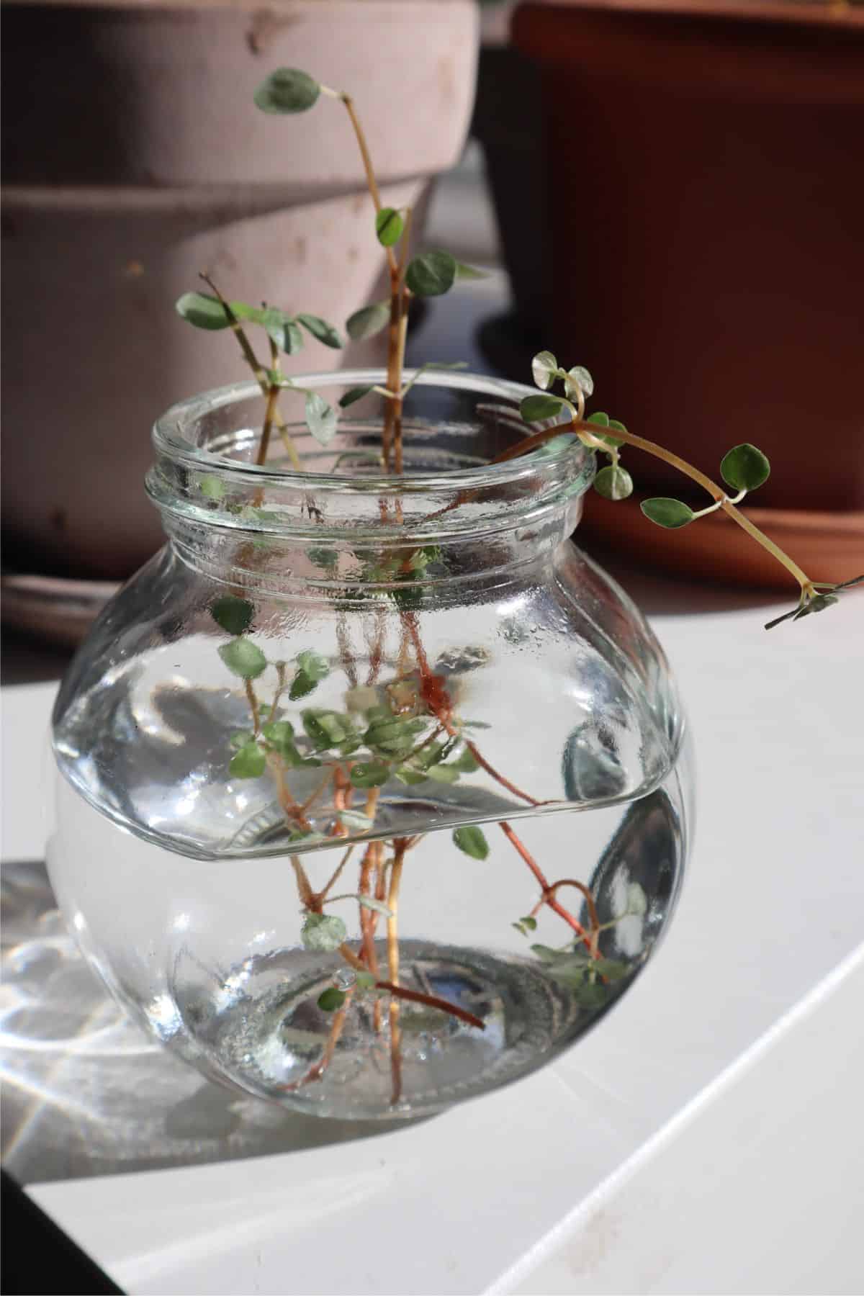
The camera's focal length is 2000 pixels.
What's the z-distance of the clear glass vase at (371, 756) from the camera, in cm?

28.0

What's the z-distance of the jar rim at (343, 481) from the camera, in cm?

26.3

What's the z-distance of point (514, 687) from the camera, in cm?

28.6

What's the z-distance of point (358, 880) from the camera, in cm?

30.1

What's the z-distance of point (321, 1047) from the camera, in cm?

29.3

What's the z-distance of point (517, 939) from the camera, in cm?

29.9

